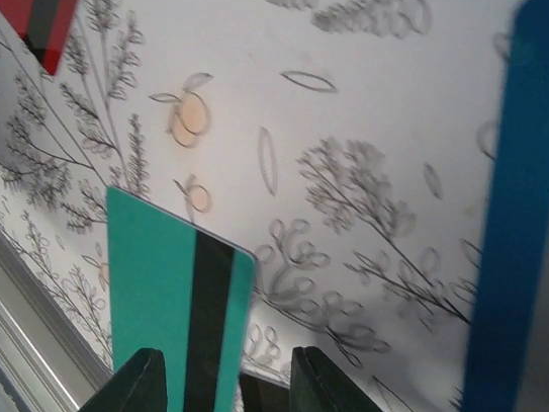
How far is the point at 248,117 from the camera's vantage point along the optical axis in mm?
91

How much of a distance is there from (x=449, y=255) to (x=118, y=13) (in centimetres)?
8.9

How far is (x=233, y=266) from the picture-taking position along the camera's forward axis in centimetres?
10.7

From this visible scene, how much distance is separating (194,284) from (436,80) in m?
0.077

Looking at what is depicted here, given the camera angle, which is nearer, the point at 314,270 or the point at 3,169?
the point at 314,270

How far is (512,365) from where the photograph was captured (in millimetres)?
78

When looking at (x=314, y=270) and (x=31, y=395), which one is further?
(x=31, y=395)

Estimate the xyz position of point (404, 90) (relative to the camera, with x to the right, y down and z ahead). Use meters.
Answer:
(0.021, -0.019, 0.073)

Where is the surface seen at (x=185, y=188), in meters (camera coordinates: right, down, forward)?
(-0.022, -0.004, 0.107)

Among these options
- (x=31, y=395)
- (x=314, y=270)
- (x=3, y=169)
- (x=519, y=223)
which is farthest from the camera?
(x=31, y=395)

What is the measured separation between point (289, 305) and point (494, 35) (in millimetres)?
65

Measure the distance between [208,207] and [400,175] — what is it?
0.046 meters

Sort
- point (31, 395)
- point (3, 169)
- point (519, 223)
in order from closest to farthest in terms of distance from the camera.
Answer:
point (519, 223) → point (3, 169) → point (31, 395)

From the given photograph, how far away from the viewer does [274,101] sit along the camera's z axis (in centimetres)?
8.7

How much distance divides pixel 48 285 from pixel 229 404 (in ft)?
0.305

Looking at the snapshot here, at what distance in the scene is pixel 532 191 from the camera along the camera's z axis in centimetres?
6.9

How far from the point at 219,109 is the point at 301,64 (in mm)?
22

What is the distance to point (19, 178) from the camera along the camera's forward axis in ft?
0.499

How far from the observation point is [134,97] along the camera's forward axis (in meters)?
0.107

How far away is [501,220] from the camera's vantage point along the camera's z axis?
7.2cm

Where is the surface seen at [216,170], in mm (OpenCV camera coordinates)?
(-14, -8, 100)

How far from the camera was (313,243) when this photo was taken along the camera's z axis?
92mm
